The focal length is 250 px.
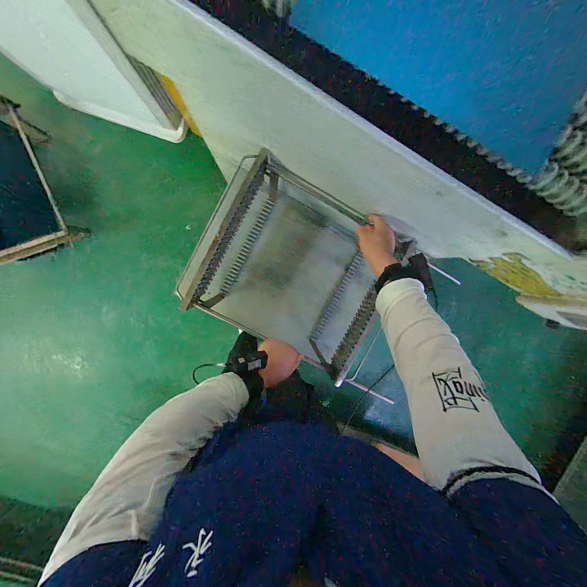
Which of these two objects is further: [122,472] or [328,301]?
[328,301]

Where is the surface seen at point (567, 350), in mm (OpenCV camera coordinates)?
(622, 128, 566)

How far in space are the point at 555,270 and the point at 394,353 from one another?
1.051 ft

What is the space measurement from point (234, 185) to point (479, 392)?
566mm

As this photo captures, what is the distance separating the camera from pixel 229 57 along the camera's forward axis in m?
0.48

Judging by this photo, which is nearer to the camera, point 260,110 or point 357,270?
point 260,110

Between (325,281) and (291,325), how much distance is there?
194mm

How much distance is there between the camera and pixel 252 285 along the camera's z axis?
0.84 m

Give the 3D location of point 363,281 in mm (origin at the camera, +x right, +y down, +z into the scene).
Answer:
(233, -40, 832)

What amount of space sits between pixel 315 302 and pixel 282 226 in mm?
281

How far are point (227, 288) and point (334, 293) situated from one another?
35.7 centimetres

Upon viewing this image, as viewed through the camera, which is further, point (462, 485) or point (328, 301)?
point (328, 301)

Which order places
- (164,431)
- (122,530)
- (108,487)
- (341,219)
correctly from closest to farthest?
(122,530) < (108,487) < (164,431) < (341,219)

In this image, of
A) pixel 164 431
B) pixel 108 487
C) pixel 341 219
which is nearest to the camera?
pixel 108 487

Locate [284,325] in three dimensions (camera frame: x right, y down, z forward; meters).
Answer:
(-0.031, 0.111, 0.873)

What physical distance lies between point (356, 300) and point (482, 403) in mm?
573

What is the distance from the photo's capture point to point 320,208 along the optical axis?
807 mm

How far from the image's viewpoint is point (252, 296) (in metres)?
0.84

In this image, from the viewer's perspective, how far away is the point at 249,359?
476 mm

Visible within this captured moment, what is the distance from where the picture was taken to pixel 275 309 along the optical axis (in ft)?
2.85

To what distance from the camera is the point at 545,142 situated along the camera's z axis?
1.205ft

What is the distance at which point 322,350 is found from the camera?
33.52 inches

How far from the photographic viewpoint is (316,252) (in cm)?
85.4
